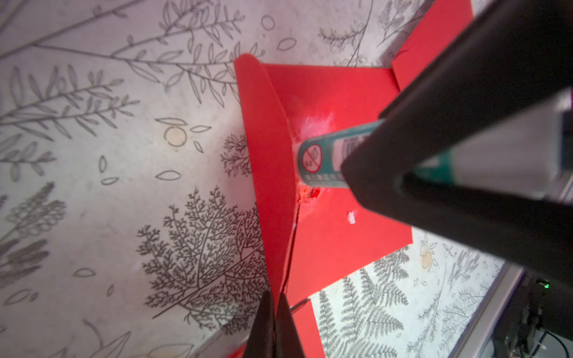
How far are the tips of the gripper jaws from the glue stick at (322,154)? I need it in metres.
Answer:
0.067
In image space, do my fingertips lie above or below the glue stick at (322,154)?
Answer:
below
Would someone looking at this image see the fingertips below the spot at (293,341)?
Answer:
no
